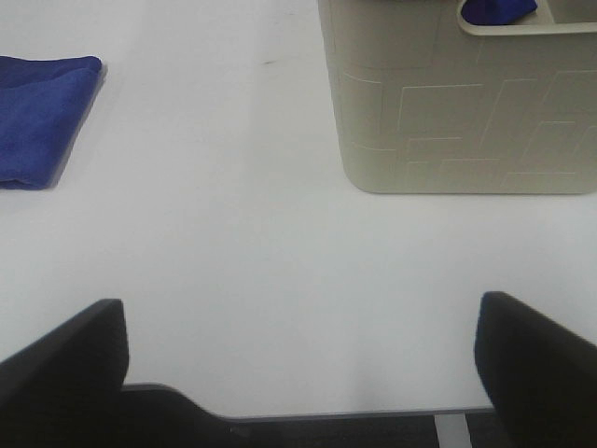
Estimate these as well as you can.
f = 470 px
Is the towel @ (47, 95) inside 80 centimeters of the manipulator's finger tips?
yep
